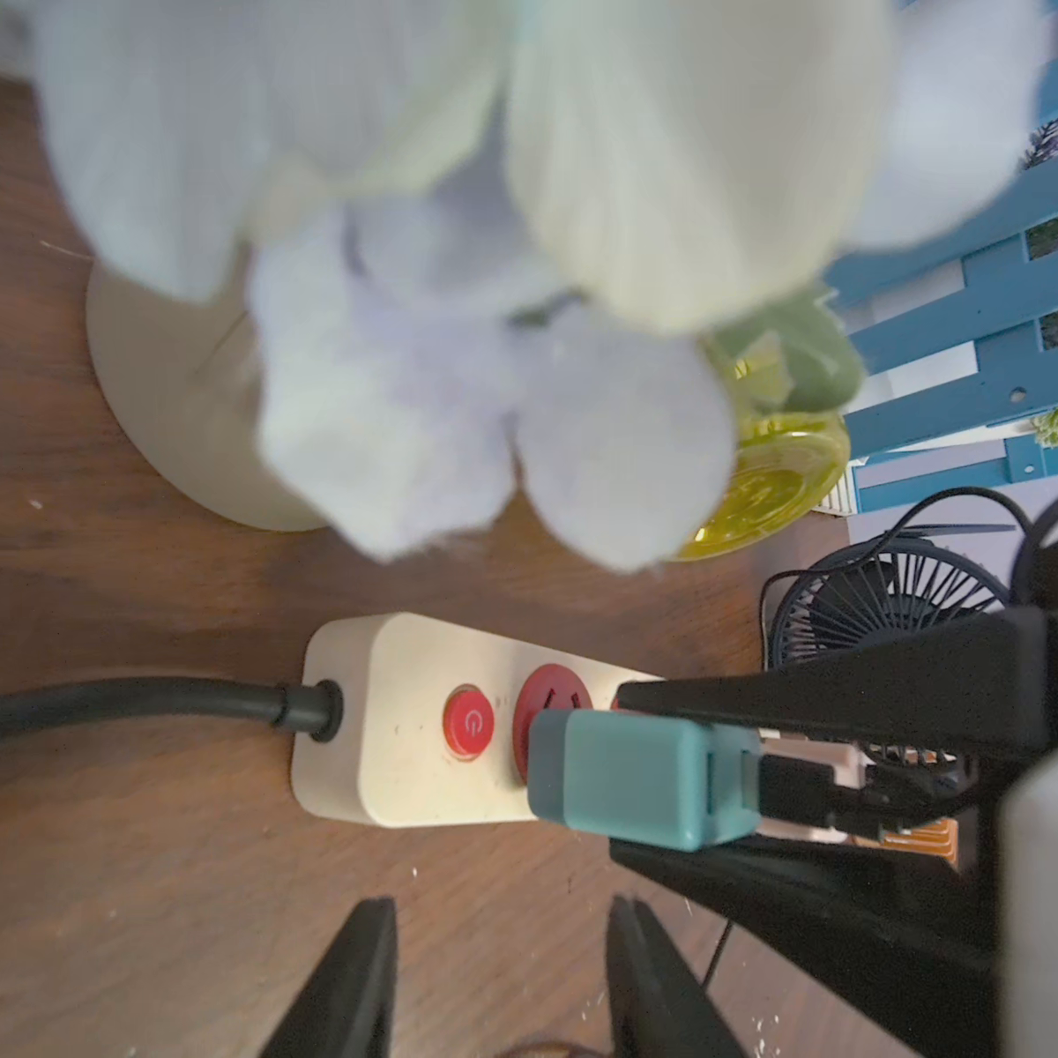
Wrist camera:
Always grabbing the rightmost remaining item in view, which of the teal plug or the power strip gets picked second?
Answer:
the power strip
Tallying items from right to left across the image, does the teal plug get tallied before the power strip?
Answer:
yes
